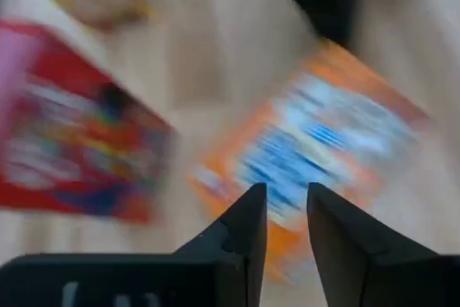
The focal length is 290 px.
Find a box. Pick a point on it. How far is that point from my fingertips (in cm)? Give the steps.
Where the fingertips would meet: at (286, 195), depth ≈ 10.9 cm
Box: at (69, 140), depth ≈ 13.6 cm
Ahead = object depth − fingertip depth = 13.6 − 10.9 = 2.7 cm
Right of the fingertips ≈ -9.9 cm
Down from the fingertips ≈ -2.0 cm
Total distance = √(ahead² + right² + down²) = √(2.7² + (-9.9)² + (-2.0)²) = 10.5 cm
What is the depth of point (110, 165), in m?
0.164
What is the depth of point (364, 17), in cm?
23.0
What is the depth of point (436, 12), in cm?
22.1
